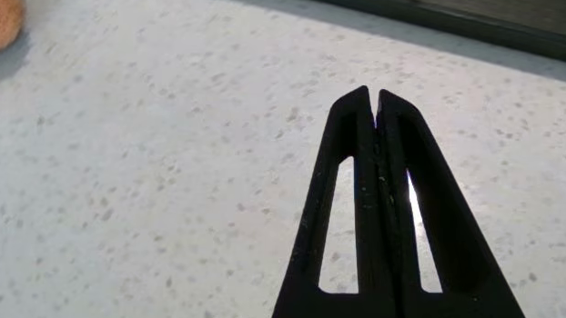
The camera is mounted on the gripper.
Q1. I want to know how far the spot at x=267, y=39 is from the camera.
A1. 299 mm

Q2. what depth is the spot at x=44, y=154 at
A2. 279 mm

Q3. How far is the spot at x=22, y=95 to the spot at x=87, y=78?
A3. 32 mm

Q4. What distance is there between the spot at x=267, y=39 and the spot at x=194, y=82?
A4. 43 mm

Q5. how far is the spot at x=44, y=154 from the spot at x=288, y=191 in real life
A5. 115 mm

